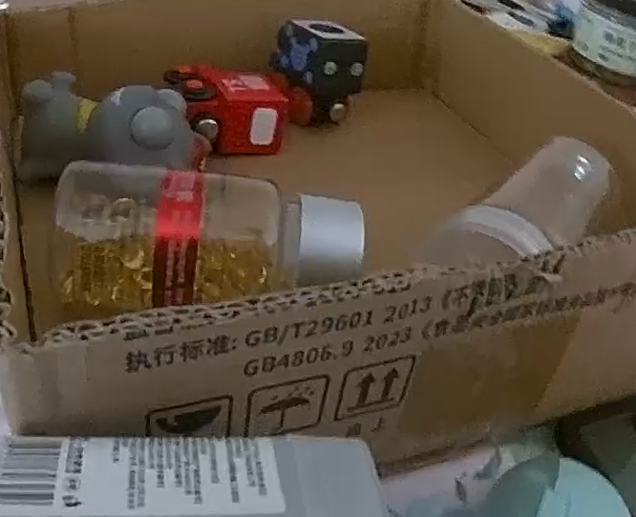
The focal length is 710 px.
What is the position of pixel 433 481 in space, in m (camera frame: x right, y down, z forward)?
(0.037, 0.066, 0.209)

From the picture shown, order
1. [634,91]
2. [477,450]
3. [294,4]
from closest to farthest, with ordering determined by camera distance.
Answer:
1. [477,450]
2. [294,4]
3. [634,91]

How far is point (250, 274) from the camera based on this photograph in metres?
0.201

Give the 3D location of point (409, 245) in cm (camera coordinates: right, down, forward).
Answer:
(3.7, -0.6, 28.8)

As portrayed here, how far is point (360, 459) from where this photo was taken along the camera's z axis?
12.8 centimetres

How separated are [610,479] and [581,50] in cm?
46.4

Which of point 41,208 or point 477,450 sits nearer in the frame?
point 477,450

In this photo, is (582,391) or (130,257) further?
(582,391)

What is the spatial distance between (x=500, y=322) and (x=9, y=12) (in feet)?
0.871

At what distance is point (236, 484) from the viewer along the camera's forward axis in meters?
0.117

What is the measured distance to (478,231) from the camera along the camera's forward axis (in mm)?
211

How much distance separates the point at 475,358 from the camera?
0.608ft

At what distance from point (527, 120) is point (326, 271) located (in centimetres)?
19.0

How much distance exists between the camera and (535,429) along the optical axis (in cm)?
23.2

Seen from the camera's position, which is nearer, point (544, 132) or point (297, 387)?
point (297, 387)

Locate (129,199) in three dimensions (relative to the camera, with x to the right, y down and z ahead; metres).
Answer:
(-0.054, -0.018, 0.200)

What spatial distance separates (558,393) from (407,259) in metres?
0.086

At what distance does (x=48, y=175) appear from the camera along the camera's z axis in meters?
0.272

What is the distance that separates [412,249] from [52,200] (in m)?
0.145

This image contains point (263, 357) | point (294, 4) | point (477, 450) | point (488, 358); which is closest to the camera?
point (263, 357)

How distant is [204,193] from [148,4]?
178 millimetres

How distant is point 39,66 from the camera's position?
32.6 cm

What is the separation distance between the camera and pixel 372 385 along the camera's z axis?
17.5cm
